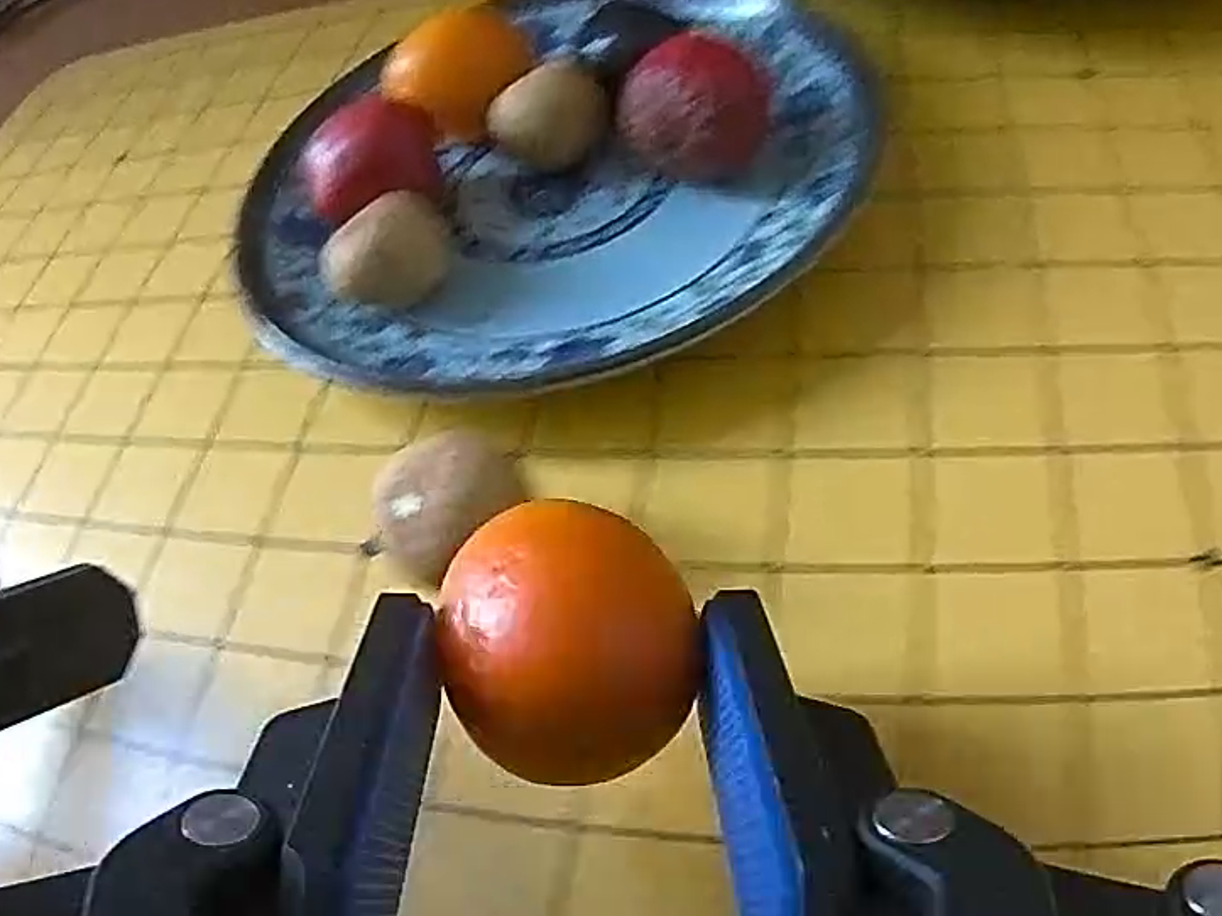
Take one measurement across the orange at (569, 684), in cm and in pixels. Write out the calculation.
Physical size ≈ 3.3 cm
Opposite edges: (569, 501), (569, 785)
Size in the image = 785 - 501 = 284 px
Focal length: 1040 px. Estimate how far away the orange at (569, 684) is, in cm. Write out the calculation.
Depth = focal length × physical size / size in the image = 1040 × 3.3 / 284 = 12.1 cm
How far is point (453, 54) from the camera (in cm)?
23.4
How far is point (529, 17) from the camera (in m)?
0.28
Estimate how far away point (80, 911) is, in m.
0.07
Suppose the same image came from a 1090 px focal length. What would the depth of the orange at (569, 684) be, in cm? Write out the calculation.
Depth = focal length × physical size / size in the image = 1090 × 3.3 / 284 = 12.7 cm
